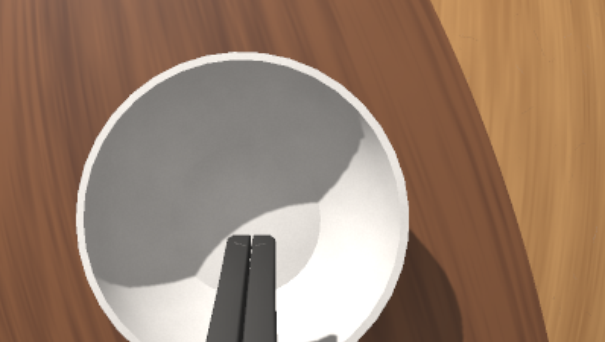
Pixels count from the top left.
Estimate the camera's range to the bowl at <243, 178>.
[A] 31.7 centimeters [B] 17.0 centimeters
B
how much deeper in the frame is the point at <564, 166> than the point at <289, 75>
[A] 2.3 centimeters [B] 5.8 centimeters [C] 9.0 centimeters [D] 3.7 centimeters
D
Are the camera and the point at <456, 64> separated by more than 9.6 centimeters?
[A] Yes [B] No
A
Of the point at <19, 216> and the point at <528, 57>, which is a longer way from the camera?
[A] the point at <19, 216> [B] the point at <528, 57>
B
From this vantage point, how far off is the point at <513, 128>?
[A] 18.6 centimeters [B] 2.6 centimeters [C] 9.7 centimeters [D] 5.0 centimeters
A
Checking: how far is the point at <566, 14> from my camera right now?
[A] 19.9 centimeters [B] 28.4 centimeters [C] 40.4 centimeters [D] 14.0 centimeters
A
